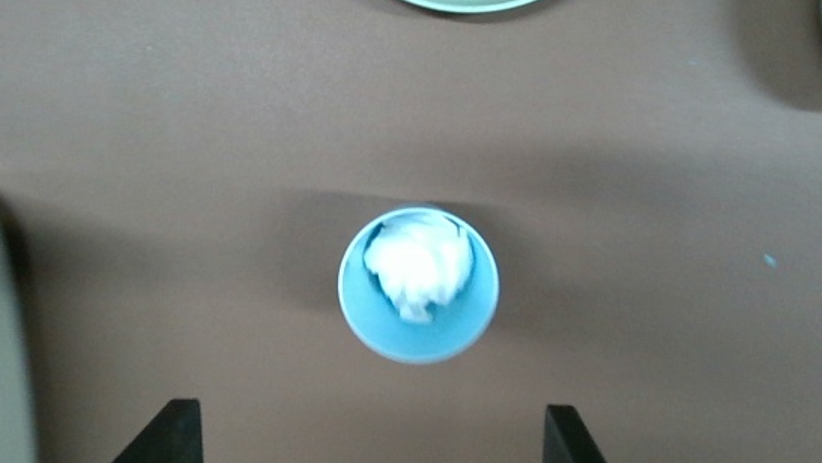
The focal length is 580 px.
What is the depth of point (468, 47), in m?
0.340
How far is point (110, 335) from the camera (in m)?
0.372
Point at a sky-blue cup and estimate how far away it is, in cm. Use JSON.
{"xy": [460, 322], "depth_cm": 30.5}
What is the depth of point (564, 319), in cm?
37.1
